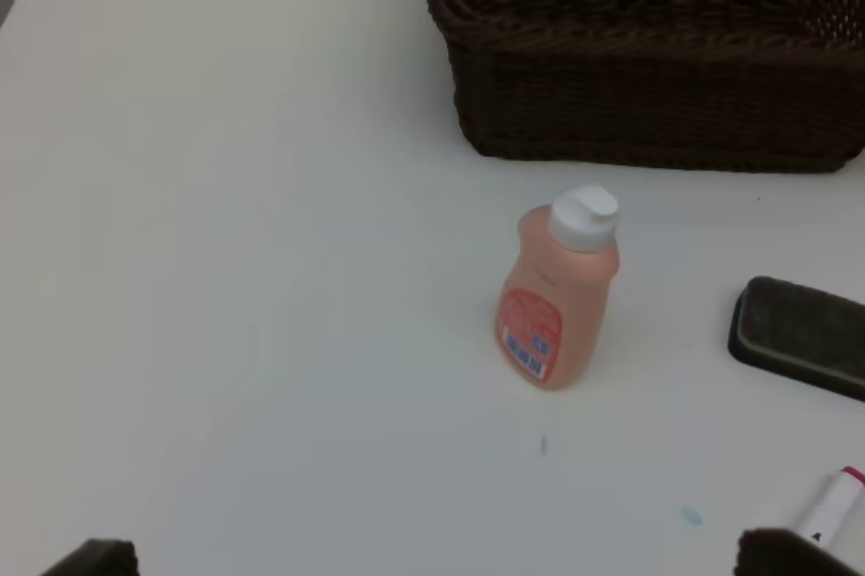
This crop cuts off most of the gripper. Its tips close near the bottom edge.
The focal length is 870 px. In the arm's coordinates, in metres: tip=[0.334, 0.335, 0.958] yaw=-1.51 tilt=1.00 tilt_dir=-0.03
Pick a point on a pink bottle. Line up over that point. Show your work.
Pink bottle: pixel (559, 292)
Spot straight below the gripper: below the picture
Gap right in the picture: about 0.081 m
Gap up in the picture: about 0.178 m
Picture right, in the arm's axes = (cos(yaw), sin(yaw)) = (cos(-1.51), sin(-1.51)) = (0.061, -0.998)
Picture up, in the arm's axes = (-sin(yaw), cos(yaw)) = (0.998, 0.061)
Move = gap right * picture right + gap up * picture up = 0.081 * (0.061, -0.998) + 0.178 * (0.998, 0.061) = (0.183, -0.070) m
New position = tip + move = (0.334, 0.335) + (0.183, -0.070) = (0.517, 0.265) m
Length of the move = sqrt(0.183^2 + (-0.070)^2) = 0.196 m
Lined up to begin with (within 0.02 m)? 0.196 >= 0.02, so no
